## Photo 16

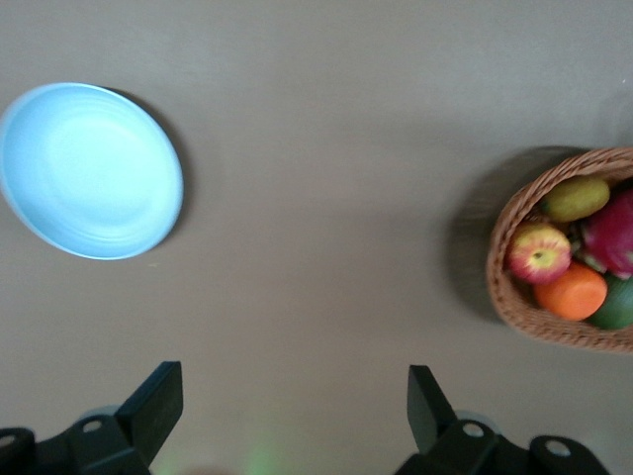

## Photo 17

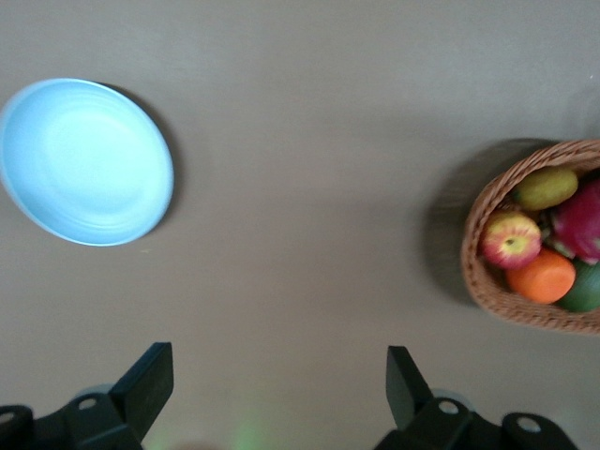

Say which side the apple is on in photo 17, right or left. right
